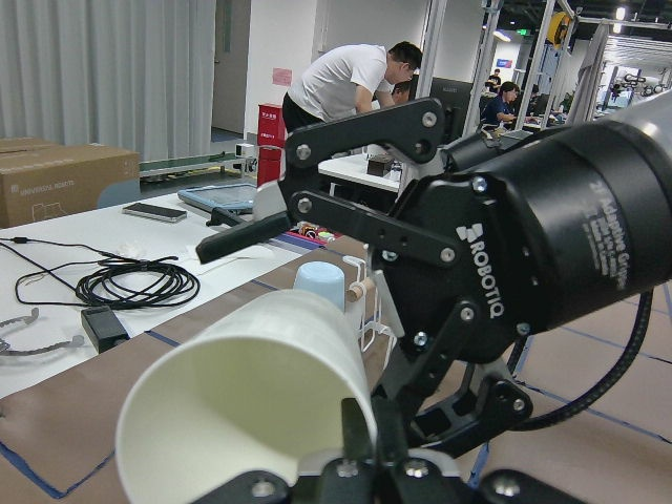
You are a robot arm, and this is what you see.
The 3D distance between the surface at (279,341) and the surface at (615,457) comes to 602 mm.
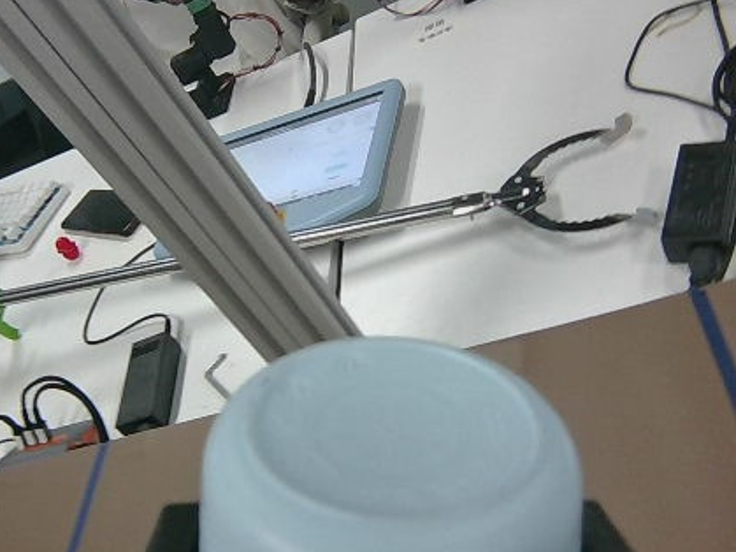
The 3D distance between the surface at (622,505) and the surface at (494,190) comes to 389 mm.
